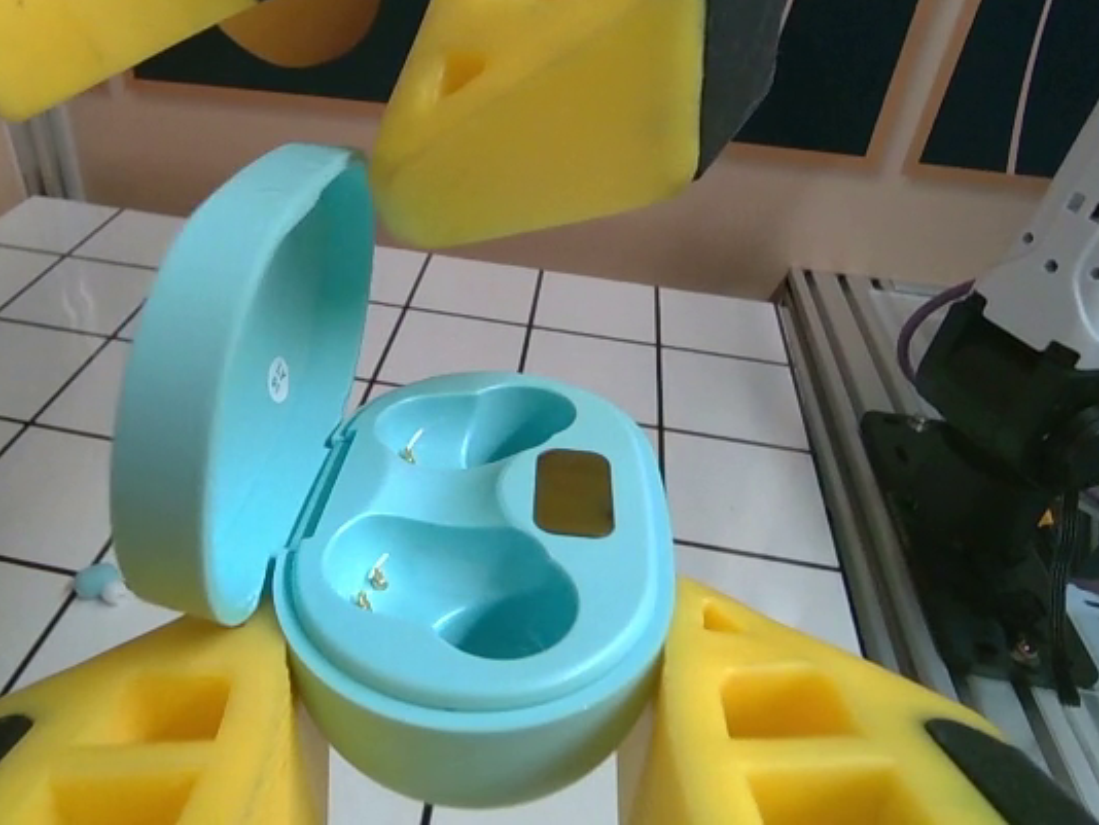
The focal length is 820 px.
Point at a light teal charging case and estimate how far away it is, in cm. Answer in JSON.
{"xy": [462, 546], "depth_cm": 8.5}
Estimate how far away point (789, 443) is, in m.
0.54
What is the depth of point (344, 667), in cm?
7.0
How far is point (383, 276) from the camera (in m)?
0.69
